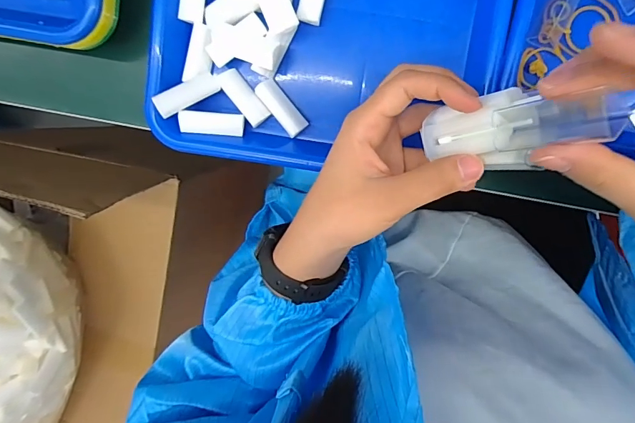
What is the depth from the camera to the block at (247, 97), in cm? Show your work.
Edge pixels: (222, 72), (263, 121)
Actual size parallel to the image plane ≈ 4.9 cm
Apparent size = √((263 - 222)² + (121 - 72)²) = 64 px
Focal length ≈ 400 px
Distance from the camera = focal length × actual size / apparent size = 400 × 4.9 / 64 = 30.6 cm
